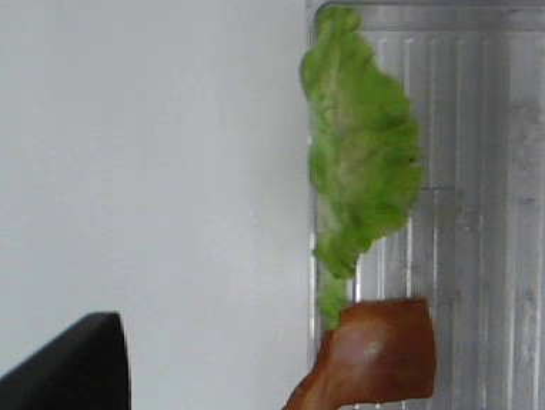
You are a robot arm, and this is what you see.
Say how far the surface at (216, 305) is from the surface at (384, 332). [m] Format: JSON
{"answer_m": 0.074}

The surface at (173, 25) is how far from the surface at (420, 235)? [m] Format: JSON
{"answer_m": 0.138}

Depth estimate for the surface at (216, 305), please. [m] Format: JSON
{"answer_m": 0.314}

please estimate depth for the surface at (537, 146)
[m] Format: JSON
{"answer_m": 0.287}

